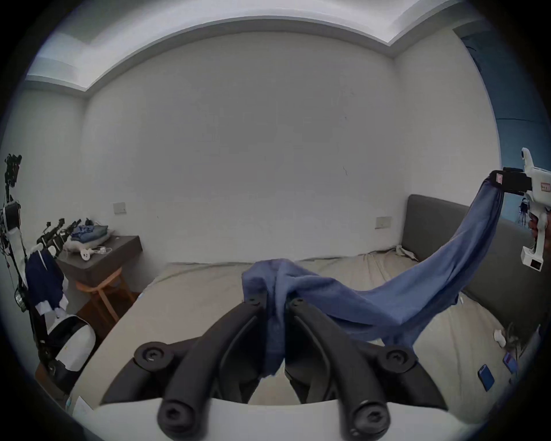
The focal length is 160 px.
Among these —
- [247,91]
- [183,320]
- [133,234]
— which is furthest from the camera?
[133,234]

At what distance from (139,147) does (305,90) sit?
4.172 ft

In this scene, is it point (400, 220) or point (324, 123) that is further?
point (400, 220)

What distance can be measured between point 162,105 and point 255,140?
31.25 inches

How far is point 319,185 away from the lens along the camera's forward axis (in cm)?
105.4

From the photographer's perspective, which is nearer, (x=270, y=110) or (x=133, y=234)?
(x=270, y=110)

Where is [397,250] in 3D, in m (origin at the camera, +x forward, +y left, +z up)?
(1.132, -1.036, -0.258)

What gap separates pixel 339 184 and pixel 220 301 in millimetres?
1027

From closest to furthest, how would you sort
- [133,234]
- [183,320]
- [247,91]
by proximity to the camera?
1. [183,320]
2. [247,91]
3. [133,234]

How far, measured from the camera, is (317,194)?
1.069 metres

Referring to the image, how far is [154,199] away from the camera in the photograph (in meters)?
0.999

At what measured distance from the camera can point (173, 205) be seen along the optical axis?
1022 millimetres

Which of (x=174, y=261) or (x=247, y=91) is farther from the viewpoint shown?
(x=174, y=261)

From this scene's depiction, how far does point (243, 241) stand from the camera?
1.125 m

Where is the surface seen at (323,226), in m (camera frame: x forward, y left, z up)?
(1.132, -0.339, -0.042)

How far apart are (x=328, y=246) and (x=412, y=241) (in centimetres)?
75.5

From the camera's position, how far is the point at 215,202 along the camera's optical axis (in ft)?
3.416

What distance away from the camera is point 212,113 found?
88.1cm

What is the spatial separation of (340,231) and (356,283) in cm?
42.2

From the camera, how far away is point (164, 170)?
0.954 m

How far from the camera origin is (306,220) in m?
1.112

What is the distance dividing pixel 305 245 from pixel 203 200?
2.548ft

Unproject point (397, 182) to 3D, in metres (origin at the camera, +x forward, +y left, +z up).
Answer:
(1.069, -0.990, 0.309)
